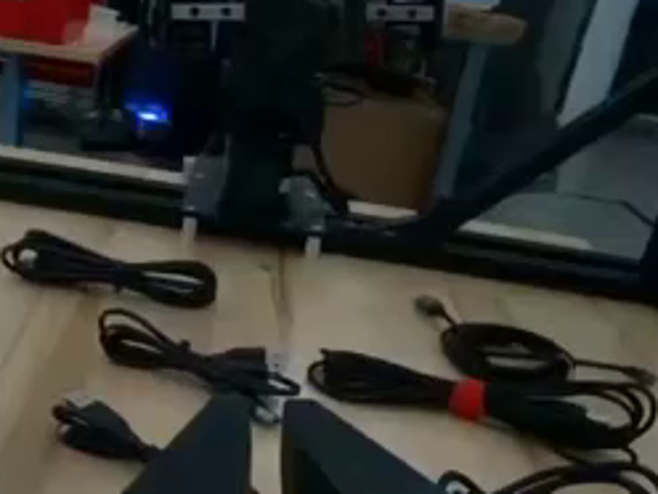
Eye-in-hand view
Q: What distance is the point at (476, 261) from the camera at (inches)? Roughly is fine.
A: Estimated at 31 inches.
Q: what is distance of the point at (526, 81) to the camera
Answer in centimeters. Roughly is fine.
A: 273 centimeters from the camera.
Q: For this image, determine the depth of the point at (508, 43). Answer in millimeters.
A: I'd say 2595 millimeters.
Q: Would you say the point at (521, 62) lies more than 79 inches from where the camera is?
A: Yep
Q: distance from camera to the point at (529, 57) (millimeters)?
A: The depth is 2716 millimeters.
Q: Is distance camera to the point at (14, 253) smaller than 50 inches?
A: Yep
